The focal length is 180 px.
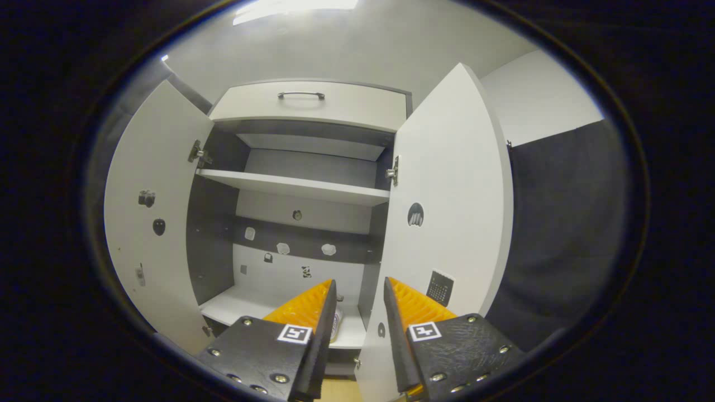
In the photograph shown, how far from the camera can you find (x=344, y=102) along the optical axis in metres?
0.345

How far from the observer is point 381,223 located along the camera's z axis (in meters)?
0.433

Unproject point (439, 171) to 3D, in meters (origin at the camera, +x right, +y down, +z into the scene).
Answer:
(0.089, -0.043, 0.179)

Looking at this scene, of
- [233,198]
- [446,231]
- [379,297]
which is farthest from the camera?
[233,198]

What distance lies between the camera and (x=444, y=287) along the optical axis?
0.136 meters

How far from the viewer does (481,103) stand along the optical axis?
107 mm

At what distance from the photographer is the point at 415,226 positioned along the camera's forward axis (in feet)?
0.730

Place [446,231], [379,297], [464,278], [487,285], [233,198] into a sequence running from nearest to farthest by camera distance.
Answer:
1. [487,285]
2. [464,278]
3. [446,231]
4. [379,297]
5. [233,198]

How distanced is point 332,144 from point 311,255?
16.53 inches

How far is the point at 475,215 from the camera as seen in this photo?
0.391 feet

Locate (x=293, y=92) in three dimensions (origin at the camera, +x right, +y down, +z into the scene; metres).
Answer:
(-0.151, -0.296, 0.318)

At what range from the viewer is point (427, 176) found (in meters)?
0.207

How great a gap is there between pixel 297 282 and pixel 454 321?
0.622m

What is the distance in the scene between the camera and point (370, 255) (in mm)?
508

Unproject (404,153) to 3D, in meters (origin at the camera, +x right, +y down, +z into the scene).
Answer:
(0.081, -0.104, 0.297)

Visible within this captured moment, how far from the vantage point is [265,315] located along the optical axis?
414mm

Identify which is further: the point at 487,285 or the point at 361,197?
the point at 361,197

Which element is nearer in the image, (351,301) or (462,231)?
(462,231)

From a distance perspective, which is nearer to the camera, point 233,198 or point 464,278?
point 464,278

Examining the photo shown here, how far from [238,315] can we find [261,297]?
0.159 m

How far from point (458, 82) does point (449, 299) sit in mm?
251

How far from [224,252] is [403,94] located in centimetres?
78.8

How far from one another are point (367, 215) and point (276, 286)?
0.451 m
